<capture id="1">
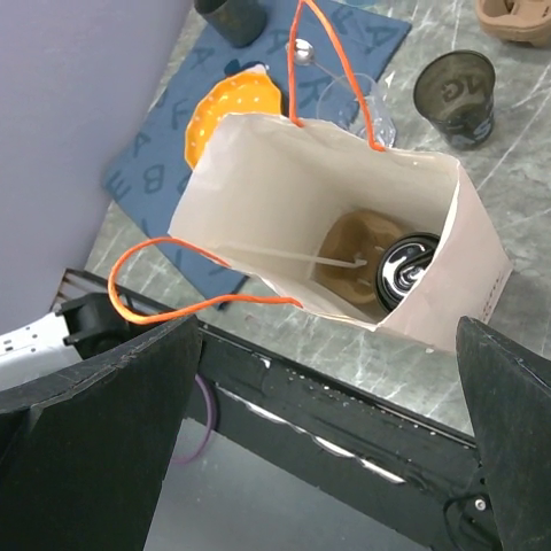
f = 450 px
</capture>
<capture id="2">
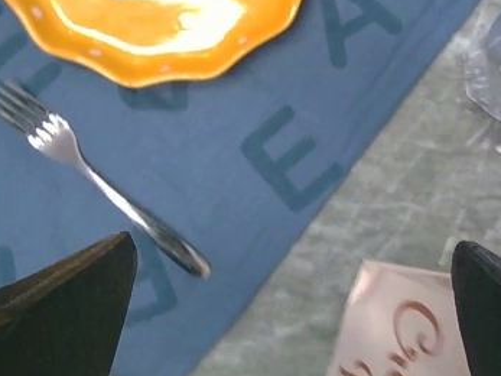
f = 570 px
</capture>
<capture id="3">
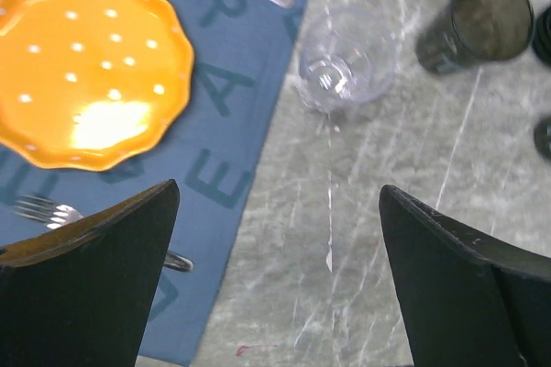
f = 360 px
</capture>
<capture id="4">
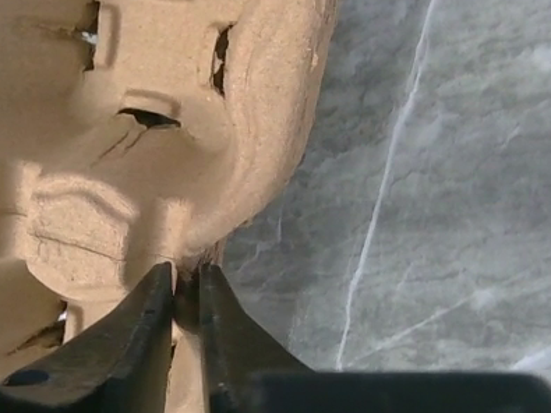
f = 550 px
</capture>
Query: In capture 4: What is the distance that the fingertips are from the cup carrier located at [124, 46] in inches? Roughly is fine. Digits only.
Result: 3
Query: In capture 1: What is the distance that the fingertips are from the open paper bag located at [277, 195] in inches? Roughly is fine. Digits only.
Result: 13
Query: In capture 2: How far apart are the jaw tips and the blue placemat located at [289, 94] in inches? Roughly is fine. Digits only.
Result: 8
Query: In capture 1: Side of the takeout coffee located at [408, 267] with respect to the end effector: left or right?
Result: right
